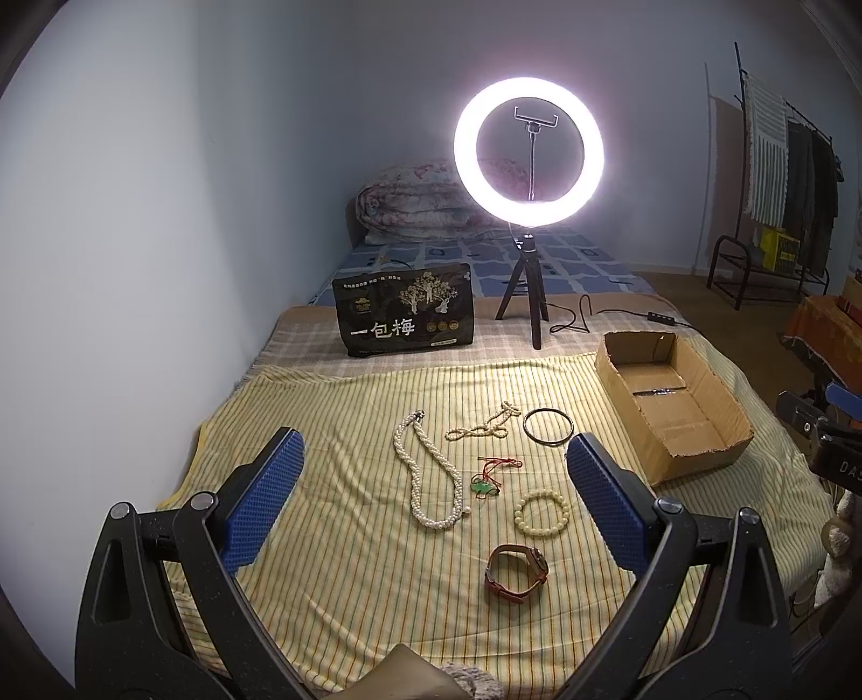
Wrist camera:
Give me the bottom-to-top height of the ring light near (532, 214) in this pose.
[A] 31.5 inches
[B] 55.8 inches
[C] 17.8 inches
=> [C] 17.8 inches
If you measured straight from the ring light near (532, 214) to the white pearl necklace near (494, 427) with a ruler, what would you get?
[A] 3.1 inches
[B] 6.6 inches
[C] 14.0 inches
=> [C] 14.0 inches
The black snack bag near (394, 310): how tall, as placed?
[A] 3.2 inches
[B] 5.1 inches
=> [B] 5.1 inches
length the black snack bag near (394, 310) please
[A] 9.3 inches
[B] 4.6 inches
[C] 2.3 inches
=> [A] 9.3 inches
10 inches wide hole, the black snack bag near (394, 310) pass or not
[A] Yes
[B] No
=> [A] Yes
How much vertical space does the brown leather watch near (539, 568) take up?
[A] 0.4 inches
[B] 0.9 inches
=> [B] 0.9 inches
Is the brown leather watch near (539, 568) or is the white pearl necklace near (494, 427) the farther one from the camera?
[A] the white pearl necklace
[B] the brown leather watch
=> [A] the white pearl necklace
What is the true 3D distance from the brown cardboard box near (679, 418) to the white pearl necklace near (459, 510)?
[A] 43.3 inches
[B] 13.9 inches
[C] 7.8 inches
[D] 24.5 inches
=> [B] 13.9 inches
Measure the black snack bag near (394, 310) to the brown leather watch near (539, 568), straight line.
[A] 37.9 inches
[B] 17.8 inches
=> [B] 17.8 inches
